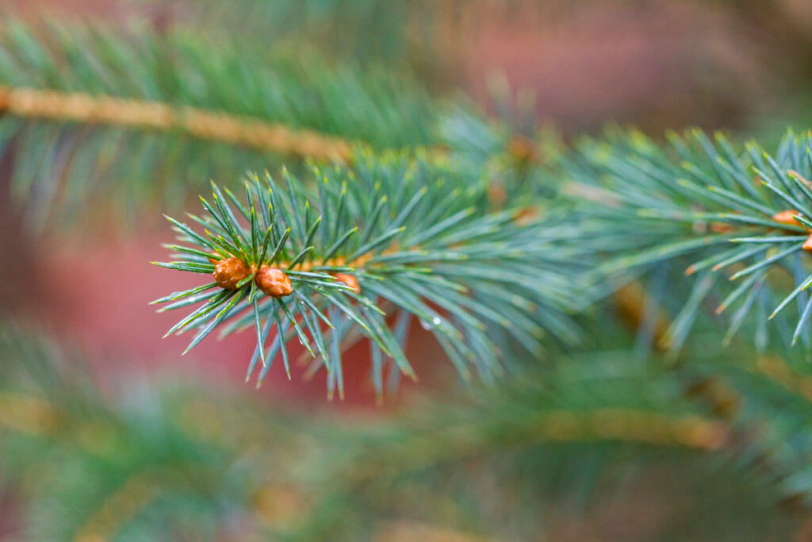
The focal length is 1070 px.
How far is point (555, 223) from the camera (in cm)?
26.6
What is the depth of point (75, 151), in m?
0.292
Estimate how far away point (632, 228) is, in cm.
25.8
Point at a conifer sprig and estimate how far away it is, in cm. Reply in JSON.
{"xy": [370, 267], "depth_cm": 21.7}
